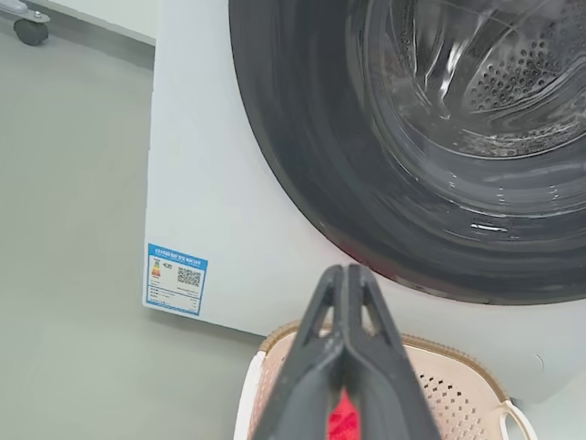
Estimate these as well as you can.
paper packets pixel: Not in frame.
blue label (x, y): (176,277)
